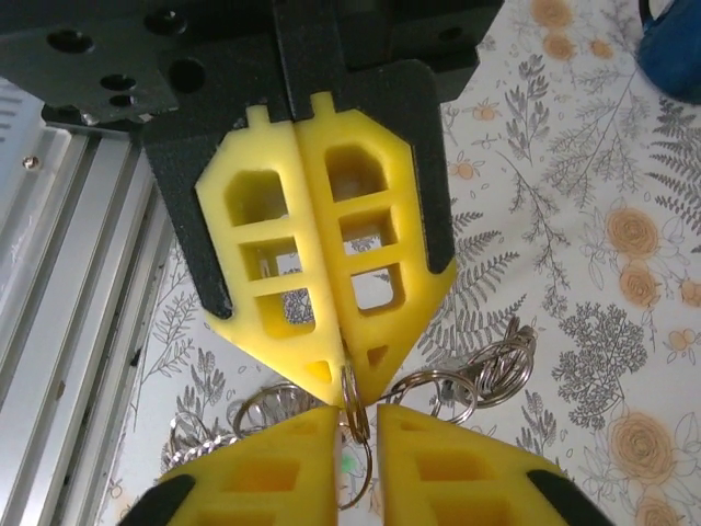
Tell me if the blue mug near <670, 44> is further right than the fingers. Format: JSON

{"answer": true}

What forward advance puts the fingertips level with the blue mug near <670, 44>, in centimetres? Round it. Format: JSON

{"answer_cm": 30}

